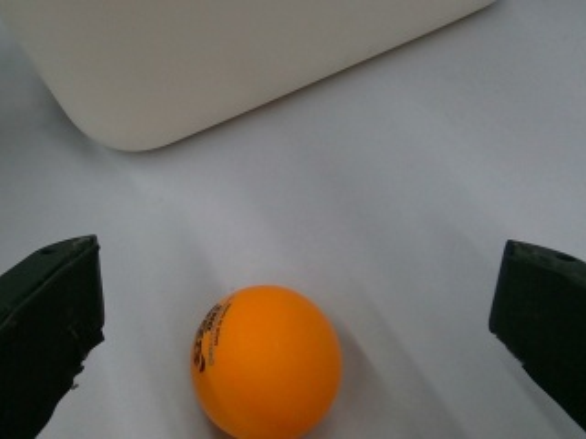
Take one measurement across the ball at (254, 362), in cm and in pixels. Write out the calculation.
Real size: about 3.8 cm
Endpoints: (191, 362), (341, 362)
Apparent size = 341 - 191 = 150 px
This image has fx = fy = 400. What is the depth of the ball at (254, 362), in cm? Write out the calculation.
Depth = focal length * real size / apparent size = 400 * 3.8 / 150 = 10.1 cm
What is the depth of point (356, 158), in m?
0.170
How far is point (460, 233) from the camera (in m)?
0.146
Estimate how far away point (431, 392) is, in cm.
11.9
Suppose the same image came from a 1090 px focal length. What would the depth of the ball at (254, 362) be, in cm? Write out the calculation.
Depth = focal length * real size / apparent size = 1090 * 3.8 / 150 = 27.6 cm
